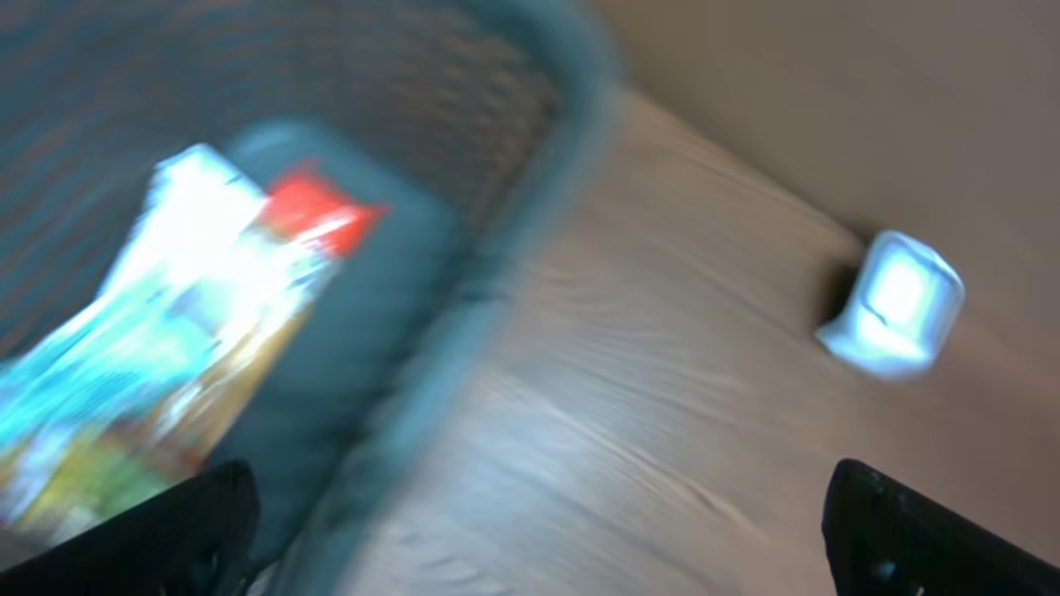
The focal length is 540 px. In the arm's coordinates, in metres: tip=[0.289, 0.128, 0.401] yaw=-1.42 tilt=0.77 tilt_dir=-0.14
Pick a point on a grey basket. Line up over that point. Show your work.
Grey basket: pixel (451, 96)
Where the gripper would land: (404, 457)
Error right in the picture: about 0.006 m
Error up in the picture: about 0.251 m
Picture right, in the arm's axes = (cos(yaw), sin(yaw)) = (cos(-1.42), sin(-1.42)) = (0.150, -0.989)
Picture up, in the arm's axes = (-sin(yaw), cos(yaw)) = (0.989, 0.150)
Move = error right * picture right + error up * picture up = 0.006 * (0.150, -0.989) + 0.251 * (0.989, 0.150) = (0.249, 0.032) m
New position = tip + move = (0.289, 0.128) + (0.249, 0.032) = (0.538, 0.160) m
Length of the move = sqrt(0.249^2 + 0.032^2) = 0.251 m
Lined up already (within 0.02 m)? 0.251 >= 0.02, so no
